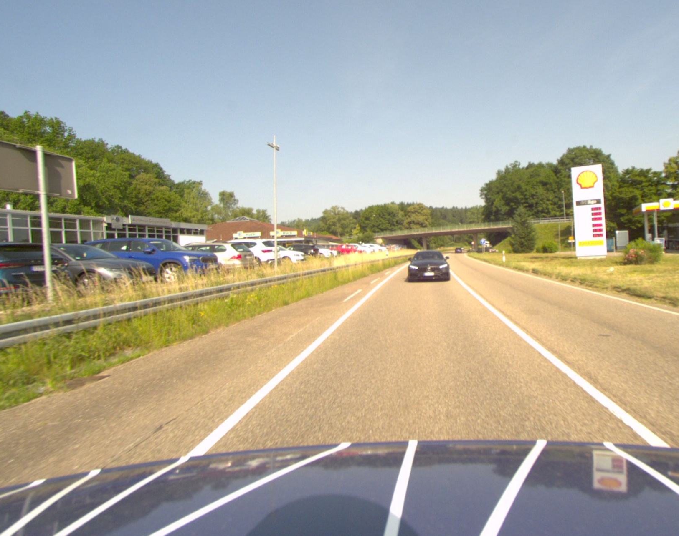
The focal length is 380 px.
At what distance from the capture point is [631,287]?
31.7 feet

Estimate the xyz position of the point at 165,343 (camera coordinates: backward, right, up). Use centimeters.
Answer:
(-816, -317, -143)

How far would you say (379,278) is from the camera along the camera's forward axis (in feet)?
70.0

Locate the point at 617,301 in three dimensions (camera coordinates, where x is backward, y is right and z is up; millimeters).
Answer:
(-8790, 7301, -914)

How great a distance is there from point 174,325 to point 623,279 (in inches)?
517

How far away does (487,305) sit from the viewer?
9175 millimetres

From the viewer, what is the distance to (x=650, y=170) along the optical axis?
53405mm

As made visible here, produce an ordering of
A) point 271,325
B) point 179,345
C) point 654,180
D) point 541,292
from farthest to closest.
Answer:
point 654,180 → point 541,292 → point 271,325 → point 179,345

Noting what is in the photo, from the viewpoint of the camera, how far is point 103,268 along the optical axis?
11.5 metres

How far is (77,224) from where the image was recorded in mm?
39384

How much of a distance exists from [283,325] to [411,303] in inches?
133

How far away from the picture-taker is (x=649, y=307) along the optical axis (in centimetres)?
779

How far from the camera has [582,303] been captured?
28.8 ft

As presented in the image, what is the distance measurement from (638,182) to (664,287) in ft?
221

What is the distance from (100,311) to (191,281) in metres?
4.66

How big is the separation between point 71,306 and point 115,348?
963mm

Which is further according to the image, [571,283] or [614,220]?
[614,220]

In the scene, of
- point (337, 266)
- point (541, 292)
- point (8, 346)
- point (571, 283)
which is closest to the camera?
point (8, 346)

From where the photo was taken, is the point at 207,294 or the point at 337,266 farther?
the point at 337,266

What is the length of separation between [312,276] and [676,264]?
15552 mm

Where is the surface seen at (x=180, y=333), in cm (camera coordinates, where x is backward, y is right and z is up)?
(-845, -302, -129)

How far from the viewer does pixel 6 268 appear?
893cm

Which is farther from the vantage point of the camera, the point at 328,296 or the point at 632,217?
the point at 632,217
